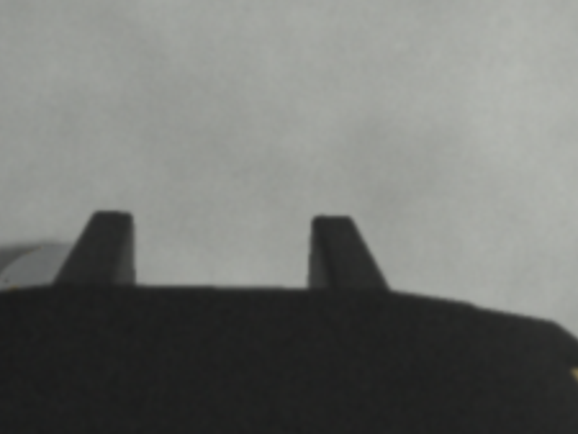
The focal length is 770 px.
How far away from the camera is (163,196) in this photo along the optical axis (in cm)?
23.5

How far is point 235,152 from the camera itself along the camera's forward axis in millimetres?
236

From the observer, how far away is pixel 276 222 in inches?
9.54

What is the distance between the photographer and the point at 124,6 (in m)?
0.22

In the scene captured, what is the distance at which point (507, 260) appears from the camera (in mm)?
258

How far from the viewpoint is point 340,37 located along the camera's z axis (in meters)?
0.23

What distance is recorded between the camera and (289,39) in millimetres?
233

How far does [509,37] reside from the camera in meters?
0.24
